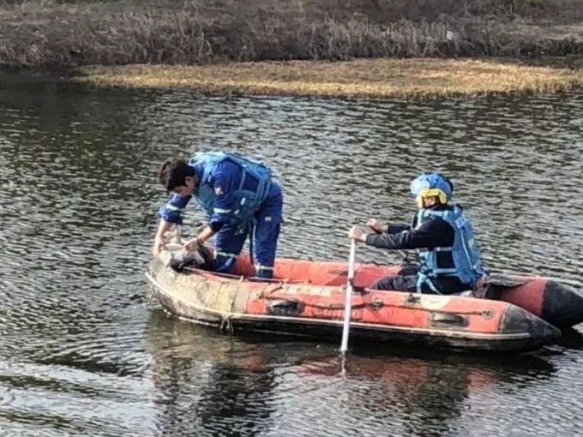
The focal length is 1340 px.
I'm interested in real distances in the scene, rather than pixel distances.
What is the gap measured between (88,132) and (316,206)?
917 cm

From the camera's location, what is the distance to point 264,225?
16.0 metres

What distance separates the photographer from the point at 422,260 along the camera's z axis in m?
15.3

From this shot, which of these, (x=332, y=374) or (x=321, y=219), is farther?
(x=321, y=219)

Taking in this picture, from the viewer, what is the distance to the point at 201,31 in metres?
42.3

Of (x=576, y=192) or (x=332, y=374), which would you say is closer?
(x=332, y=374)

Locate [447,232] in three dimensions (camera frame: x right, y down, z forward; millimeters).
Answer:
(1707, 155, 14711)

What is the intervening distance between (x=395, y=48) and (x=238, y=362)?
29.2 m

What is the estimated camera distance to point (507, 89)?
118 feet

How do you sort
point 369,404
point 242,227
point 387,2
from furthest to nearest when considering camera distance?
point 387,2 > point 242,227 > point 369,404

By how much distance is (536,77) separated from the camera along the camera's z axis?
1494 inches

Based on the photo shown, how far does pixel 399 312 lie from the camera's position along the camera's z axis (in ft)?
48.5

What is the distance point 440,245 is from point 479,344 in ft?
3.91

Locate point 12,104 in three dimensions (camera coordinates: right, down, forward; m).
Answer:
(-6.90, -2.83, 33.38)

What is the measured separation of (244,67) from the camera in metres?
39.9

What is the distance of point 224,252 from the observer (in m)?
16.4

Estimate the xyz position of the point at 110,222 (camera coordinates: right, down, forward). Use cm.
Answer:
(-281, 6, 2089)

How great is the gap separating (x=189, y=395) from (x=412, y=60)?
29035 mm

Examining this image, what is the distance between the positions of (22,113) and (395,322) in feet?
62.4

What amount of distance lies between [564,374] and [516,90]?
22440 millimetres

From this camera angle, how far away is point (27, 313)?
1627 centimetres

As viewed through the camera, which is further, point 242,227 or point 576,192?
point 576,192

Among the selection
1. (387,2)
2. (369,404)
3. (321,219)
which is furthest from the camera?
(387,2)
